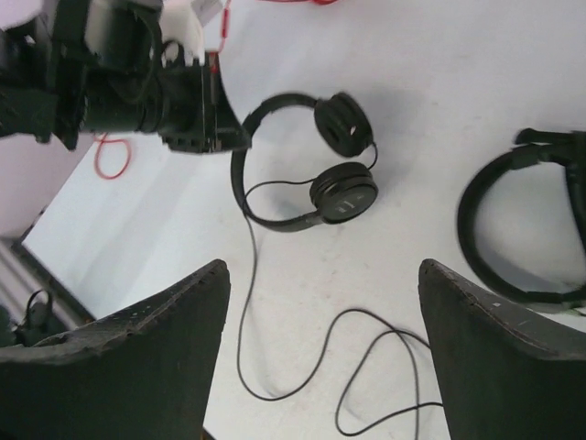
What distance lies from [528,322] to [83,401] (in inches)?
3.37

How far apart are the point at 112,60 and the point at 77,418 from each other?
0.301m

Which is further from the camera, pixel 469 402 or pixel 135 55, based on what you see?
pixel 135 55

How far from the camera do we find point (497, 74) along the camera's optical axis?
439 mm

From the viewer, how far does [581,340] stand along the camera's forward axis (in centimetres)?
6.9

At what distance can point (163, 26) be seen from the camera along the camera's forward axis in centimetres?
34.5

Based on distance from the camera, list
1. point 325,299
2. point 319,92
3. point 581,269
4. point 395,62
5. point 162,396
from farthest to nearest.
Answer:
point 319,92
point 395,62
point 325,299
point 581,269
point 162,396

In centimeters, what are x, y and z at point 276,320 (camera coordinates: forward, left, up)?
(44.9, 1.7, -11.4)

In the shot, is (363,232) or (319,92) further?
(319,92)

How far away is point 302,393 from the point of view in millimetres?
407

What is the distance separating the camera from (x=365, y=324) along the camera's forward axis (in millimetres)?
404

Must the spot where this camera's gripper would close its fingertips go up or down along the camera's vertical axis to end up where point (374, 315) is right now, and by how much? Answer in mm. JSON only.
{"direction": "down", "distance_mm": 81}

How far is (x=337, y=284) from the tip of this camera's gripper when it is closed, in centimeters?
29.1

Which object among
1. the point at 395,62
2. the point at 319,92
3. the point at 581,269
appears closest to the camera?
the point at 581,269

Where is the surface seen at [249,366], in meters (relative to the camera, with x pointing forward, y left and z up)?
(0.443, 0.048, -0.163)

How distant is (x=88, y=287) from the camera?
1.948 feet

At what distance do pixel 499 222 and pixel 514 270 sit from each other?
51 mm

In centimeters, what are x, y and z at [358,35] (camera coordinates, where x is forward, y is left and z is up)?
(54.9, -9.3, 26.0)

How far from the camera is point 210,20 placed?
26.96 inches

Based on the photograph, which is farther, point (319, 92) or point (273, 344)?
point (319, 92)

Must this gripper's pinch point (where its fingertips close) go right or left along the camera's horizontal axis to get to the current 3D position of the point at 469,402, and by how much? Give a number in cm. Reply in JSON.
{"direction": "right", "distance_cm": 3.2}

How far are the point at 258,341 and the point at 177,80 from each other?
0.933 ft

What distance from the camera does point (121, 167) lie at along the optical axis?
2.165 feet

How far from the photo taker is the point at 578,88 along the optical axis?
1.292 ft

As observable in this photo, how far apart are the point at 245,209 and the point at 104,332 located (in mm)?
398

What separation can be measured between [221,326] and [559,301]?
293mm

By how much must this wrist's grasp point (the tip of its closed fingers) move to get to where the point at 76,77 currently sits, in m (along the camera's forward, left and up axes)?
(0.155, 0.171, 0.124)
